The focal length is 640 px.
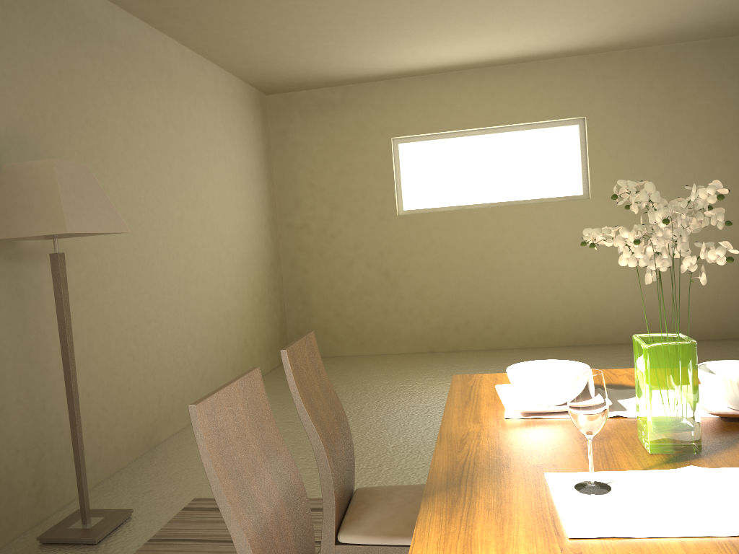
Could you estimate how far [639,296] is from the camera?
21.7ft

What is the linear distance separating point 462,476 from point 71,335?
2.38 m

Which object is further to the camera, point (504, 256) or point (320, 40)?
point (504, 256)

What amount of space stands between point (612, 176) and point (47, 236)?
17.5 feet

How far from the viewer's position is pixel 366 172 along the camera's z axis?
703 centimetres

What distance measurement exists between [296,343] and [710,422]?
1.14 metres

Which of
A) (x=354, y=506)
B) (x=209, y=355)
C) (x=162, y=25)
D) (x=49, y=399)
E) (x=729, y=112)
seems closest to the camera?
(x=354, y=506)

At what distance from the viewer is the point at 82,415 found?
3.65 m

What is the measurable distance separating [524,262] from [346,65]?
2.73m

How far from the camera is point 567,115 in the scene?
660 cm

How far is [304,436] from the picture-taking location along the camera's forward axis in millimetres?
4364

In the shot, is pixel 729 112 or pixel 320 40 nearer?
pixel 320 40

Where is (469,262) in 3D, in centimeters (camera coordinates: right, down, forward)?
(108, -16, 689)

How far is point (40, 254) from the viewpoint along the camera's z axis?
3.39 meters

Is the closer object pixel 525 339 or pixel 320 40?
pixel 320 40

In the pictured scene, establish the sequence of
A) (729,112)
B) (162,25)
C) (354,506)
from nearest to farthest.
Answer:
(354,506) → (162,25) → (729,112)

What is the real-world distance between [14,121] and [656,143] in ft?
18.8

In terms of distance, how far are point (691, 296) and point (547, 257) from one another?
4.83 ft

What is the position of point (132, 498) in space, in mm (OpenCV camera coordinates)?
(-1298, 1211, 3504)

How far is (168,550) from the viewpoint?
9.35 ft

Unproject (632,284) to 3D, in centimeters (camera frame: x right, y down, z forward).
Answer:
(272, 8, 661)

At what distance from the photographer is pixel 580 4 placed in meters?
4.99

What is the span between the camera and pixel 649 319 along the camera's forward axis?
6603mm
